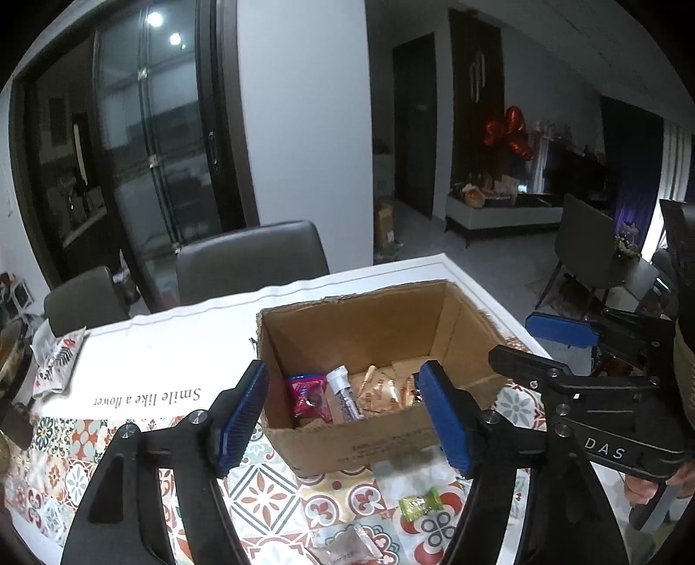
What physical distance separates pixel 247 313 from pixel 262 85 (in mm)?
1018

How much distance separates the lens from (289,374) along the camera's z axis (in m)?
0.352

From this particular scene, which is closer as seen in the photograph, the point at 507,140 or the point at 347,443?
the point at 347,443

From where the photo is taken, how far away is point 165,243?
4.062 feet

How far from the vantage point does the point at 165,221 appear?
1168 millimetres

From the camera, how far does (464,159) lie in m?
2.087

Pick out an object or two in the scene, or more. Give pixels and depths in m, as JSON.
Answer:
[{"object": "patterned cloth", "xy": [261, 486], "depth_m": 0.254}, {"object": "cardboard box", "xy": [382, 322], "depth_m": 0.329}, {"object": "pink pack", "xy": [309, 393], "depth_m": 0.324}]

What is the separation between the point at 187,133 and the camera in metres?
0.949

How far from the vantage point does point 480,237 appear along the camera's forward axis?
7.680 ft

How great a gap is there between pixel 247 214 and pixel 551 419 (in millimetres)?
1336

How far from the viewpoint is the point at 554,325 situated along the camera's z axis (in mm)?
142

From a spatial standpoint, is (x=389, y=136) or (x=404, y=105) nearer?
(x=404, y=105)

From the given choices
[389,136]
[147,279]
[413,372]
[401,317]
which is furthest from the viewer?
[389,136]

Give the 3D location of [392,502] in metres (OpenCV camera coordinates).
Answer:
(0.056, 0.237, 0.236)

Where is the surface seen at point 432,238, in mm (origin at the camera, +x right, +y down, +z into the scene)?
(834, -541, 2397)

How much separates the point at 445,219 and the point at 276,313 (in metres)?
2.553

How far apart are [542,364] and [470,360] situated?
199 mm

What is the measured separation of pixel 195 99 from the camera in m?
0.860
